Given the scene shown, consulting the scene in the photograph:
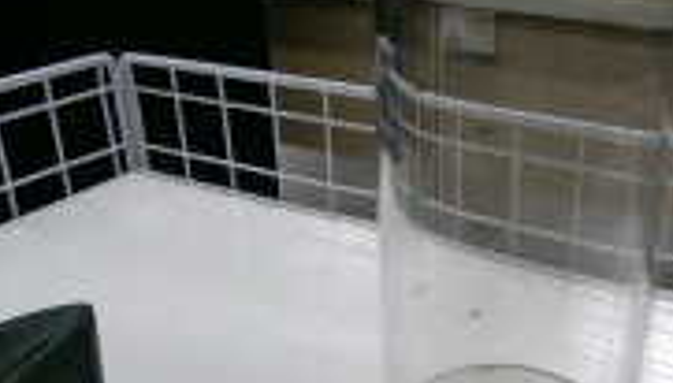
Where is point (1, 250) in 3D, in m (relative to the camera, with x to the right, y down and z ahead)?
(-0.119, 0.022, 0.303)

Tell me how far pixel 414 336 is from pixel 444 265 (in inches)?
0.75

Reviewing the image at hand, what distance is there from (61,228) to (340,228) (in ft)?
0.348

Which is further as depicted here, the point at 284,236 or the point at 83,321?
the point at 284,236

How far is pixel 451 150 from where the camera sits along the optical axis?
149 millimetres

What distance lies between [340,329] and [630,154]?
117mm

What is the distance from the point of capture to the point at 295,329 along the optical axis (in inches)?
9.44

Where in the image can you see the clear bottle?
(511, 277)

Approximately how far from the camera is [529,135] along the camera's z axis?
143mm

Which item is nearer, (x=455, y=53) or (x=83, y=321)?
(x=83, y=321)

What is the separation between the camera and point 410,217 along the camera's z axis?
159 mm

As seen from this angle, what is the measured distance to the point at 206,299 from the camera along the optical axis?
0.261 m

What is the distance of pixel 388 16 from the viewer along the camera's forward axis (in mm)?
152

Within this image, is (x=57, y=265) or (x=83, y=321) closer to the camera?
(x=83, y=321)

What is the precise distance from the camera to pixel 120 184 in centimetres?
36.1

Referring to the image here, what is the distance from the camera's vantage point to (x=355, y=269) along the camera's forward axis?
0.899ft

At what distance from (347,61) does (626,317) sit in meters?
1.699

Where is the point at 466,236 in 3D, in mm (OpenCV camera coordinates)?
(25, 9, 152)
